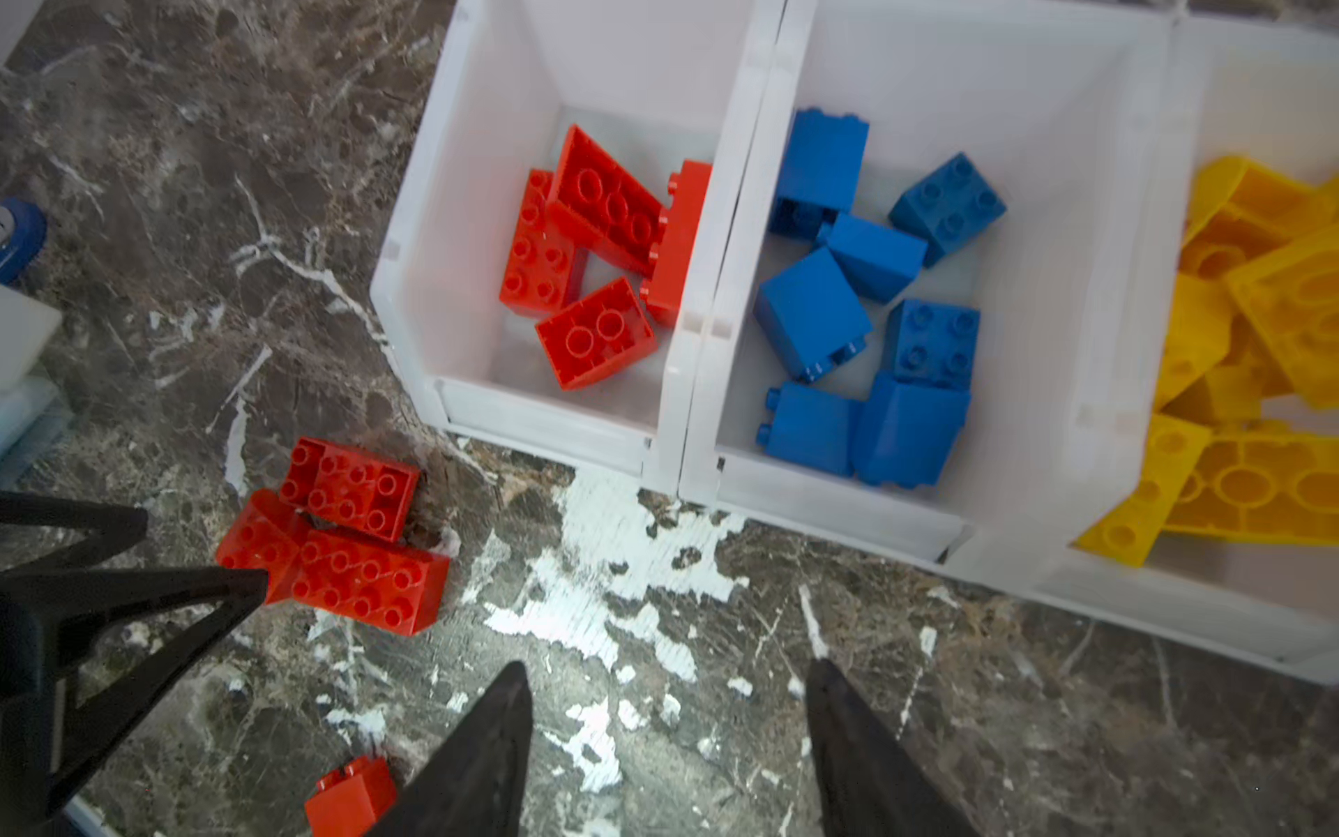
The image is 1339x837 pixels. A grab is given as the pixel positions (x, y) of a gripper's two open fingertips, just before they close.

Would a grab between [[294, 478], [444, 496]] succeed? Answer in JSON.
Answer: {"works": true}

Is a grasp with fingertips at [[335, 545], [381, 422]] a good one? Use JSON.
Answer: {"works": false, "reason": "blocked"}

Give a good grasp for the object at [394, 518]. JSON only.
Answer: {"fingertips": [[309, 428], [444, 490]]}

